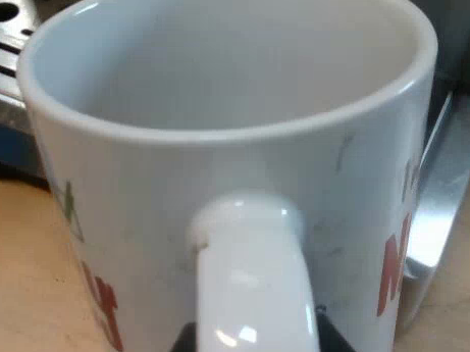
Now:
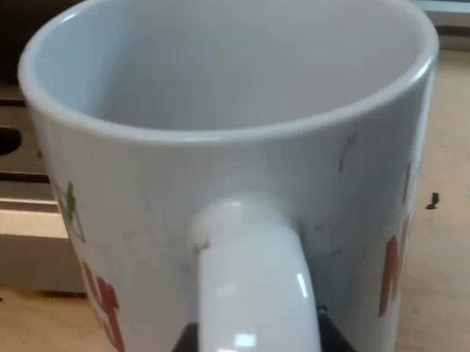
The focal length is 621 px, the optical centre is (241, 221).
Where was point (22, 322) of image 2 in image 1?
hidden
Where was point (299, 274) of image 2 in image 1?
moved
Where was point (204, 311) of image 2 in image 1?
moved
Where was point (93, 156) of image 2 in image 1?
moved
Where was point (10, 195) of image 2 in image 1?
hidden
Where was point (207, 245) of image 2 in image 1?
moved
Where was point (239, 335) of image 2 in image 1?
moved
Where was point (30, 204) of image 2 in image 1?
hidden
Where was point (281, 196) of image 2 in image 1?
moved
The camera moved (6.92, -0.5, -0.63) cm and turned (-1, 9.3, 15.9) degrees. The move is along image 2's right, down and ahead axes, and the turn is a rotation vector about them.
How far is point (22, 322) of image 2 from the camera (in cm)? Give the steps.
In image 1: hidden, so can't triangulate
Depth by eye ≈ 31.5 cm
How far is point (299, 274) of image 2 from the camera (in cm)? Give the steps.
In image 1: it moved, so can't triangulate
Depth by eye ≈ 9.1 cm
